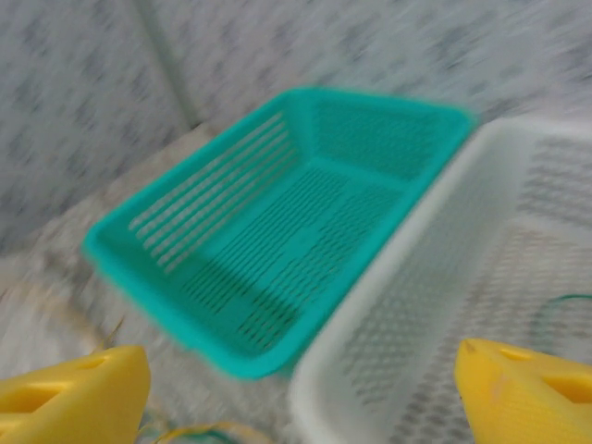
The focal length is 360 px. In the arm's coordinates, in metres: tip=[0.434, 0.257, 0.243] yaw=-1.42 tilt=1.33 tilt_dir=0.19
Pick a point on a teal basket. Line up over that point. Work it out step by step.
Teal basket: pixel (277, 231)
Going straight down, the gripper lands: below the image
Gap right in the image ~ -0.061 m
Gap up in the image ~ 0.291 m
Image right, in the arm's axes = (cos(yaw), sin(yaw)) = (cos(-1.42), sin(-1.42)) = (0.150, -0.989)
Image up, in the arm's axes = (-sin(yaw), cos(yaw)) = (0.989, 0.150)
Move = gap right * image right + gap up * image up = -0.061 * (0.150, -0.989) + 0.291 * (0.989, 0.150) = (0.279, 0.104) m
New position = tip + move = (0.434, 0.257) + (0.279, 0.104) = (0.713, 0.361) m
Length of the move = sqrt(0.279**2 + 0.104**2) = 0.298 m
Lined up to begin with (within 0.02 m)? 0.298 >= 0.02, so no
